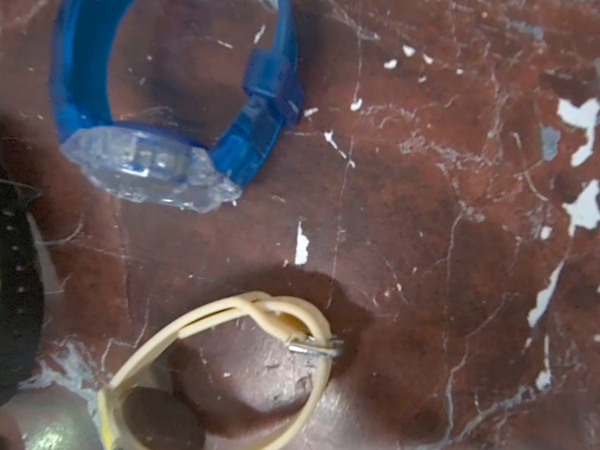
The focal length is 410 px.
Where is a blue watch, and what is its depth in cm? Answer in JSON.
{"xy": [142, 162], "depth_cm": 10.0}
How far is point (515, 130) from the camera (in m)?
0.12
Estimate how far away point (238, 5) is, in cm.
13.0
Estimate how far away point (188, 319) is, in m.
0.12
